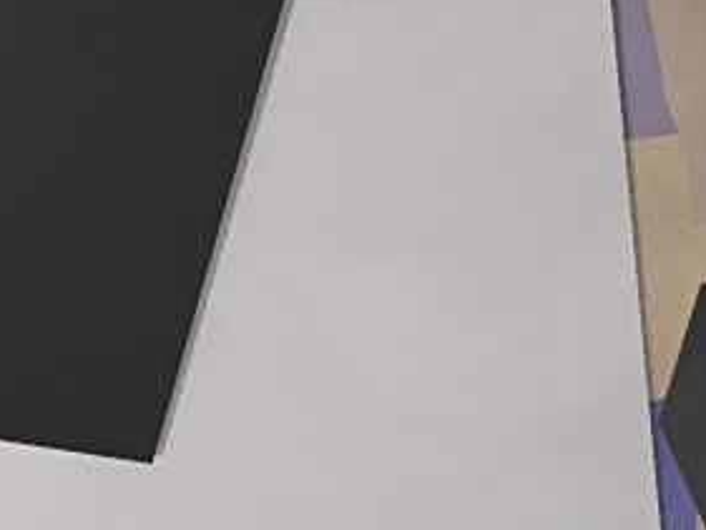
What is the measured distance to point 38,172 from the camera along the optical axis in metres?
0.19

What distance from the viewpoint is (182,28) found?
174 mm

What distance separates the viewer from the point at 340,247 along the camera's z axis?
0.21 metres

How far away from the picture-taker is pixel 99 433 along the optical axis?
22.8 centimetres

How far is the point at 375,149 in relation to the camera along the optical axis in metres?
0.19

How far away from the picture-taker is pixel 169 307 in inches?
8.23

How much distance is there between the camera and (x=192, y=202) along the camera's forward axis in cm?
19.5
